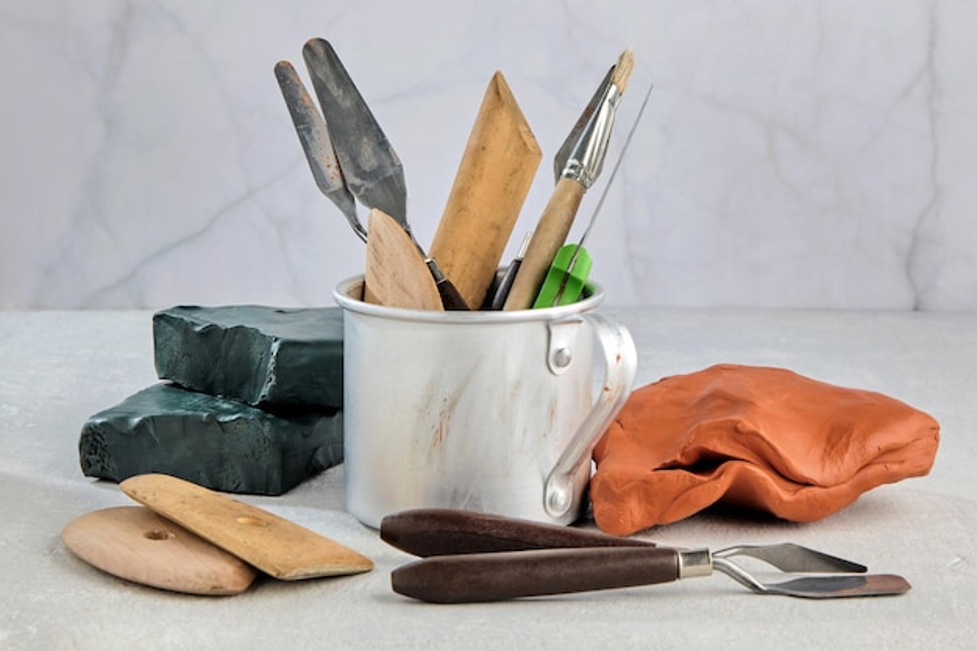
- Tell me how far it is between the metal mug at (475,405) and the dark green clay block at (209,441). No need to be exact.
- 13 centimetres
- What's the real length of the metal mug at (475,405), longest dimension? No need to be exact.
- 11 centimetres
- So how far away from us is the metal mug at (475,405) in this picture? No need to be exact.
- 86 centimetres
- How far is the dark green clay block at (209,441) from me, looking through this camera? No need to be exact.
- 92 centimetres
